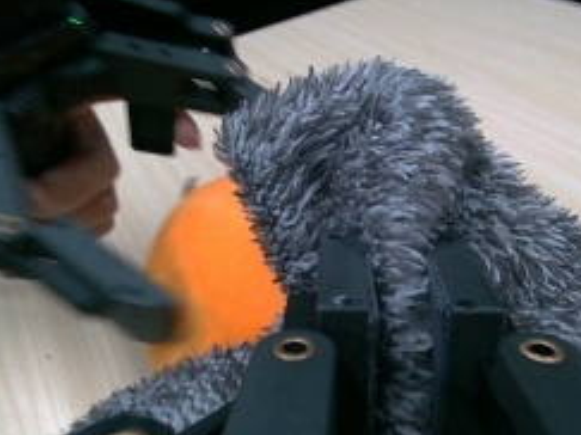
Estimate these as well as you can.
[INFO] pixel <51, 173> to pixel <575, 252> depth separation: 9.6 cm
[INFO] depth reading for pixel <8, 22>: 16.6 cm
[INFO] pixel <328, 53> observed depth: 50.9 cm
